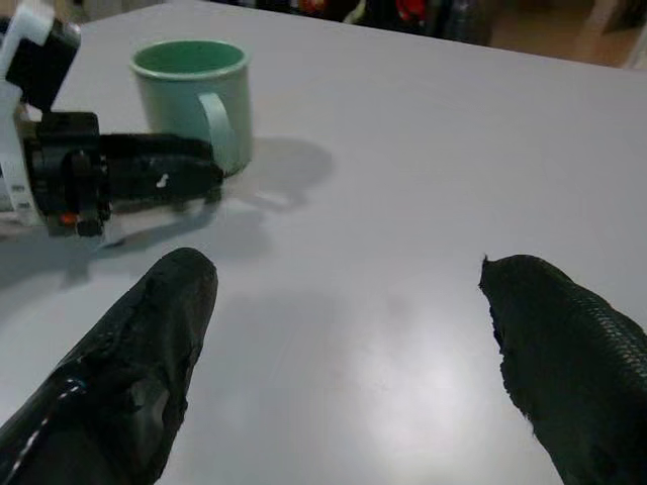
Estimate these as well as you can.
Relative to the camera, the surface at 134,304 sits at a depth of 0.070 m.
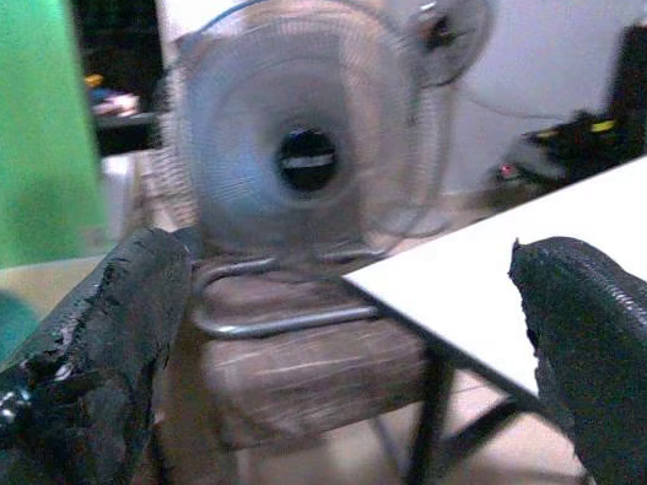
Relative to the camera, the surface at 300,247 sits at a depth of 0.959 m.
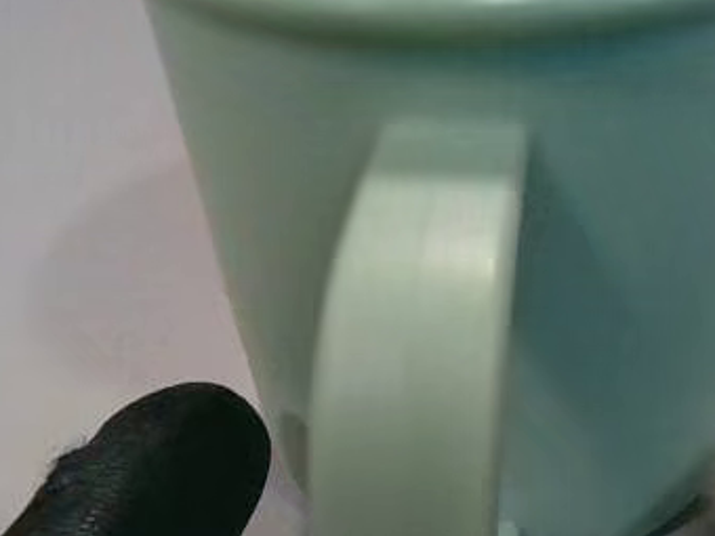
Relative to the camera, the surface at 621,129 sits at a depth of 0.076 m.
